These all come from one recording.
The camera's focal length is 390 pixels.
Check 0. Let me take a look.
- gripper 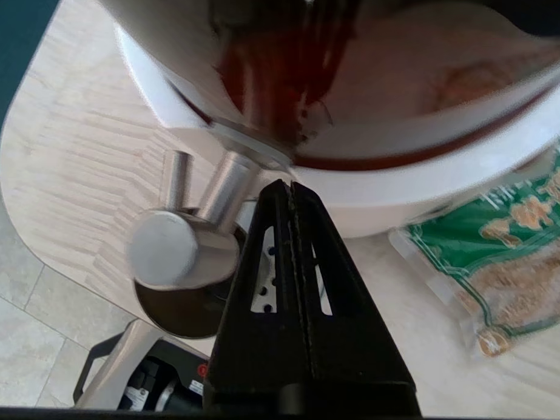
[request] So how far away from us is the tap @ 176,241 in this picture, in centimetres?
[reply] 11.7 centimeters
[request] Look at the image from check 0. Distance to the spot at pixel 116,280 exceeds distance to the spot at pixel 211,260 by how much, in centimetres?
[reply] 27.4 centimeters
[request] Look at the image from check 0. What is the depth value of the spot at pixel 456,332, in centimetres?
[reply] 35.3 centimeters
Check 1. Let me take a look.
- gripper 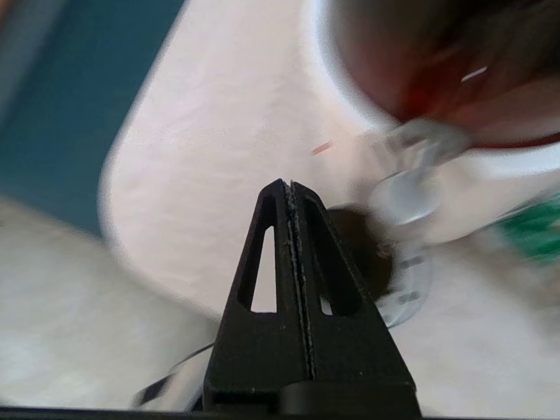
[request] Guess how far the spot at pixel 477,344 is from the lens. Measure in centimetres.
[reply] 40.7 centimeters
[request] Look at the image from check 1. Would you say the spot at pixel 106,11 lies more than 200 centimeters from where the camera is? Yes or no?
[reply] No
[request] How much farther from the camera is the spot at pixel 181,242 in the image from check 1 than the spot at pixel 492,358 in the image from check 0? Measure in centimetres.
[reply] 13.5 centimeters
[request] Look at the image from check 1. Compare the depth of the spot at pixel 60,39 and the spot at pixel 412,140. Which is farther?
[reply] The spot at pixel 60,39
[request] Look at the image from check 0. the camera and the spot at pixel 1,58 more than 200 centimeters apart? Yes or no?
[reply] No
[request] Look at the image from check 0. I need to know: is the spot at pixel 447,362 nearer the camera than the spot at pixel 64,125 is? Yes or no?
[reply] Yes
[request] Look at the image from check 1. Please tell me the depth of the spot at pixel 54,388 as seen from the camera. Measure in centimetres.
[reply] 120.9 centimeters
